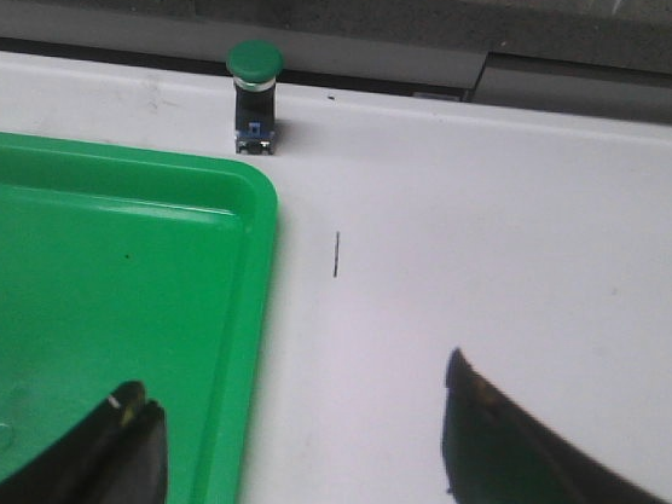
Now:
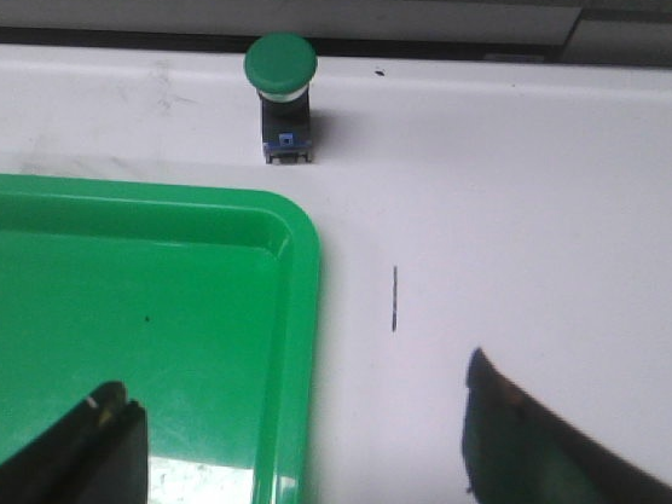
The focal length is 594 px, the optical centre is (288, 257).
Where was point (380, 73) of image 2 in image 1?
[331, 98]
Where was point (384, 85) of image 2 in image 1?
[335, 106]
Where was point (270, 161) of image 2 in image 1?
[239, 151]
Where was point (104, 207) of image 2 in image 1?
[99, 165]
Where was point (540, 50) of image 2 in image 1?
[456, 91]
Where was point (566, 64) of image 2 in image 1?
[475, 103]
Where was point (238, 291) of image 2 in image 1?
[207, 243]
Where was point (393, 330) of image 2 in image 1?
[334, 277]
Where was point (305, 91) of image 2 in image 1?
[273, 85]
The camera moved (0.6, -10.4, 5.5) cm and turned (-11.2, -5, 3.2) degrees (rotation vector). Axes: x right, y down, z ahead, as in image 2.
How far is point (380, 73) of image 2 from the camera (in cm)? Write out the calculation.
Match in image 1: (331, 98)
Lens distortion: small
Without the rotation = (331, 98) rotated by (11.2, 5, -3.2) degrees = (376, -41)
Shift in y = -41 − 73 = -114 px
Pixels from centre = -41 − 257 = -298 px
Depth = (focal length × move down − pixels from centre × move ahead) / shift = (594 × (-10.4) − (-298) × 5.5) / (-114) = (-6177.6 − (-1639)) / (-114) = -4538.6 / (-114) = 39.8 cm
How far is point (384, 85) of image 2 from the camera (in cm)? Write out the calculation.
Match in image 1: (335, 106)
Lens distortion: small
Without the rotation = (335, 106) rotated by (11.2, 5, -3.2) degrees = (381, -33)
Shift in y = -33 − 85 = -118 px
Pixels from centre = -33 − 257 = -290 px
Depth = (focal length × move down − pixels from centre × move ahead) / shift = (594 × (-10.4) − (-290) × 5.5) / (-118) = (-6177.6 − (-1595)) / (-118) = -4582.6 / (-118) = 38.8 cm
